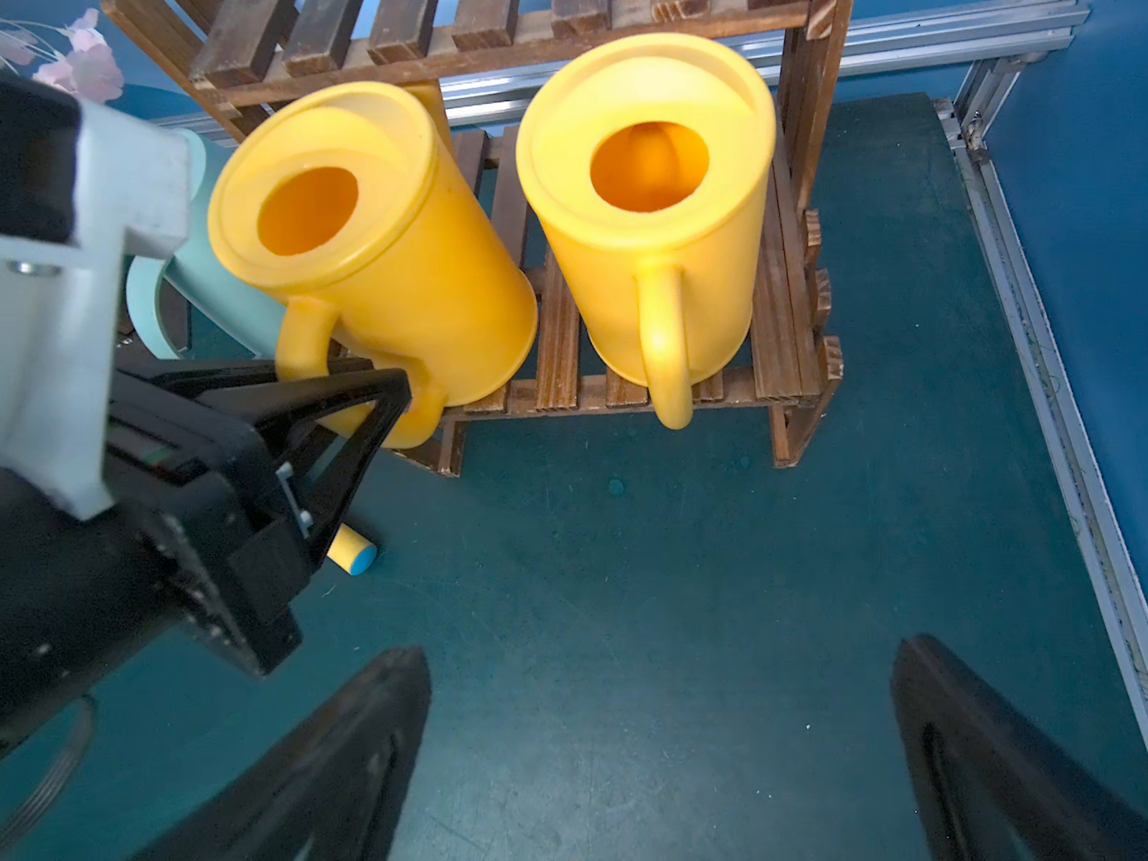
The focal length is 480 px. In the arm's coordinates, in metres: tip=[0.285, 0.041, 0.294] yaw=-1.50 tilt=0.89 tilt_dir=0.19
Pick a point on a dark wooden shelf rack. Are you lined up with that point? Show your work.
Dark wooden shelf rack: pixel (798, 334)
Where the gripper would land, going straight down: (697, 661)
Offset right in the image: about 0.065 m
Offset up in the image: about 0.154 m
Image right, in the arm's axes = (cos(yaw), sin(yaw)) = (cos(-1.50), sin(-1.50)) = (0.071, -0.997)
Image up, in the arm's axes = (-sin(yaw), cos(yaw)) = (0.997, 0.071)
Move = offset right * image right + offset up * image up = 0.065 * (0.071, -0.997) + 0.154 * (0.997, 0.071) = (0.158, -0.054) m
Goal = tip + move = (0.285, 0.041) + (0.158, -0.054) = (0.443, -0.013) m
Distance to move = sqrt(0.158^2 + (-0.054)^2) = 0.167 m
Lined up (within 0.02 m)? 0.167 >= 0.02, so no
